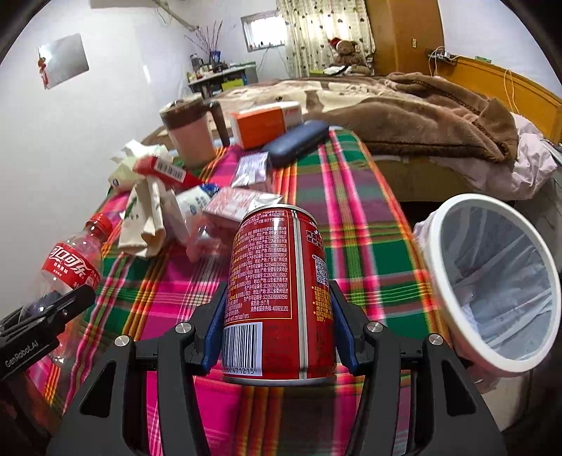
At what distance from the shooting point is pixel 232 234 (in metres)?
0.194

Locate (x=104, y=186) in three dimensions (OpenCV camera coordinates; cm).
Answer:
(-117.8, -31.8, 111.5)

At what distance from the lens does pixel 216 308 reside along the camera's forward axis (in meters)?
0.088

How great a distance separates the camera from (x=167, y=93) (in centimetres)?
160.4

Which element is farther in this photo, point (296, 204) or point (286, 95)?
point (286, 95)

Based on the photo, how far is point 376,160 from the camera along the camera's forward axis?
538mm

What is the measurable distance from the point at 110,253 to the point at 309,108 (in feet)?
2.777

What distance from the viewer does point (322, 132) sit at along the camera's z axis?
0.348m

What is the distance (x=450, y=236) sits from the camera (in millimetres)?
231

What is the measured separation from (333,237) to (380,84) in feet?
5.397

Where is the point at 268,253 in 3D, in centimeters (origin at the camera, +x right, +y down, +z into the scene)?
(-0.3, 0.9, 9.1)

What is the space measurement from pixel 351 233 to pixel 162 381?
0.195 m

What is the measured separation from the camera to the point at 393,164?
1.743 ft

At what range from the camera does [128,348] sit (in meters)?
0.056

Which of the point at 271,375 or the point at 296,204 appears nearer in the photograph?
the point at 271,375

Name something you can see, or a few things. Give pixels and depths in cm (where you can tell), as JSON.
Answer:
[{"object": "brown blanket", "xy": [422, 119], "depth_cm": 47.0}, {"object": "silver sachet", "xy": [251, 168], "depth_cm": 22.5}, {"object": "bottle", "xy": [72, 267]}, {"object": "white bin", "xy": [453, 246], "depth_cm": 24.4}, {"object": "red drink can", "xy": [278, 291], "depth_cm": 8.0}, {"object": "dark blue case", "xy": [297, 142], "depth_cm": 32.4}]

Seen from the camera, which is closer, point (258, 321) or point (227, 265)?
point (258, 321)

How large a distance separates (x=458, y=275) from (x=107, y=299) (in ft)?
1.735
